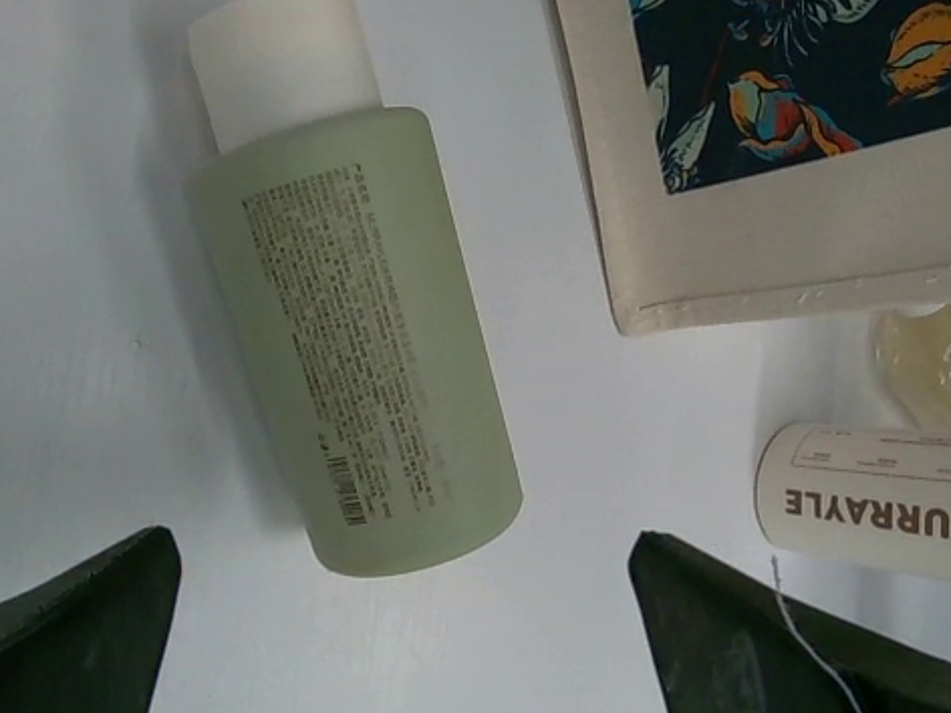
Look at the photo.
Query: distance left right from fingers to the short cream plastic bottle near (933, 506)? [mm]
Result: right by 223 mm
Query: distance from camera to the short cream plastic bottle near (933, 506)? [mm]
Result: 337 mm
